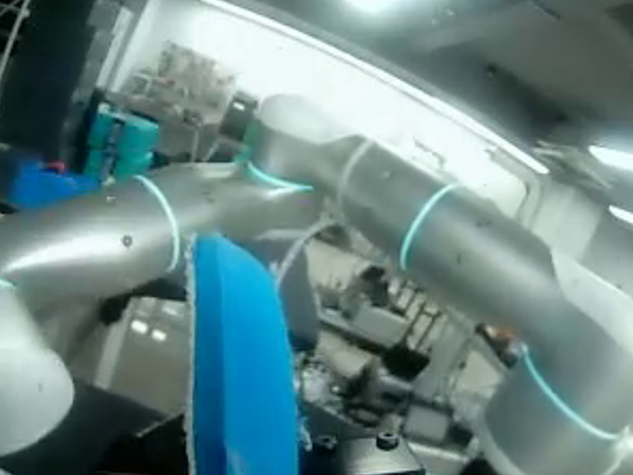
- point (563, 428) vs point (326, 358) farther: point (326, 358)
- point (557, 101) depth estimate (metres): 5.0
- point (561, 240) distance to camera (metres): 5.8
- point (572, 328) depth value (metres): 0.3
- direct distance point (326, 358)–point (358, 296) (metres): 0.8
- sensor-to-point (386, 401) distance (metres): 2.3
